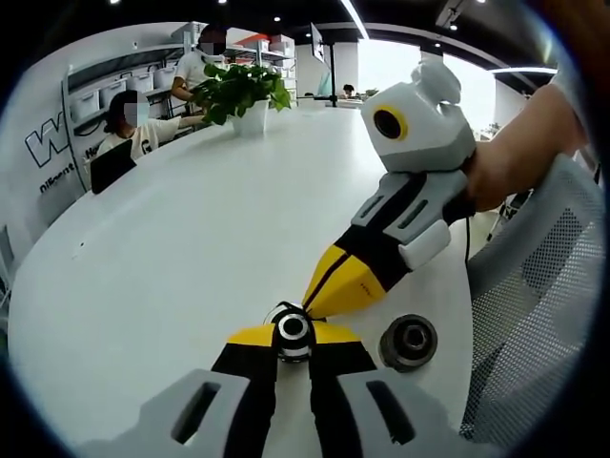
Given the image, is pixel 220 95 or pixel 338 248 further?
pixel 220 95

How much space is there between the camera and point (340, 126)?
731 millimetres

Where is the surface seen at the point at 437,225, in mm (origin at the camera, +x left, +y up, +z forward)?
(-69, 3, 86)

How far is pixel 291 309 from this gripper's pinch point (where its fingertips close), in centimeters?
2.0

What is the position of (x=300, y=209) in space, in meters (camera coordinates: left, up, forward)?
(0.001, 0.030, 0.265)

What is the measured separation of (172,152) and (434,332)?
0.90 meters

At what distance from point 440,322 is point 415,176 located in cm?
12.5

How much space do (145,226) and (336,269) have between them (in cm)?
30.5

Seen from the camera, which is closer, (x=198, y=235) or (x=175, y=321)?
(x=175, y=321)

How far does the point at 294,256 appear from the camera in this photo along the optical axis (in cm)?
20.1

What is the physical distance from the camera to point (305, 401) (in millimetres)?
97

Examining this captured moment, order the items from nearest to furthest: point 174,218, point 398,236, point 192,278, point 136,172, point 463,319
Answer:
1. point 398,236
2. point 463,319
3. point 192,278
4. point 174,218
5. point 136,172

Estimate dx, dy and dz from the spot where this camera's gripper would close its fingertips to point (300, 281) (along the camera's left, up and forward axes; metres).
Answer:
(0.004, 0.014, 0.061)

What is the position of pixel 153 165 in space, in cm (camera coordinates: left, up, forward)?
(51.2, 23.0, 53.3)

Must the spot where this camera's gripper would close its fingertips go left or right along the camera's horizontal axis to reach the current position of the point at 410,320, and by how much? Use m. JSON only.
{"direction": "right", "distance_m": 0.075}

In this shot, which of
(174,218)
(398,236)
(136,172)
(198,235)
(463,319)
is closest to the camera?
(398,236)

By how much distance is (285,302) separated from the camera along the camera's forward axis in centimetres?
13.8

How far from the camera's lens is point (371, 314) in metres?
0.15

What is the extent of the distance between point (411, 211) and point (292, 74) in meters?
4.93

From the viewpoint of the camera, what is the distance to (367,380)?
2.09 inches

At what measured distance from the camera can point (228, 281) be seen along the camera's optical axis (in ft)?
0.58

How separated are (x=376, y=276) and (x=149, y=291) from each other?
0.22 metres

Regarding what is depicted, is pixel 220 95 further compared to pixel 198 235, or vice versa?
pixel 220 95

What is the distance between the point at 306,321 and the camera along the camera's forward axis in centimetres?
12.2

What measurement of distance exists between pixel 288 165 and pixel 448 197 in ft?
1.12

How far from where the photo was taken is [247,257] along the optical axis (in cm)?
20.1

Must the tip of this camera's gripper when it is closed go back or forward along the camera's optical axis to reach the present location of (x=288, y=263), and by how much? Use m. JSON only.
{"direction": "forward", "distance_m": 0.078}
